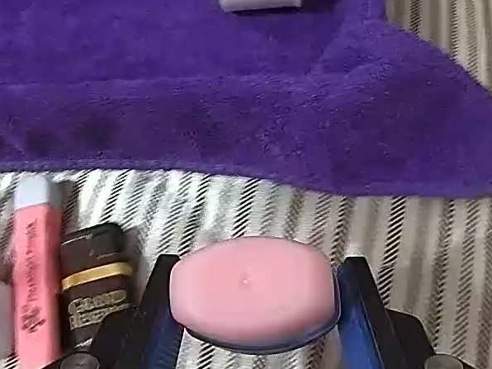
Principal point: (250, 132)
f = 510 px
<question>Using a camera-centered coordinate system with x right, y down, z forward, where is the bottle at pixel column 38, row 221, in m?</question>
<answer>(-0.076, 0.027, 0.159)</answer>
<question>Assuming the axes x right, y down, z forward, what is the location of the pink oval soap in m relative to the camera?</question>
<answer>(-0.004, 0.029, 0.095)</answer>
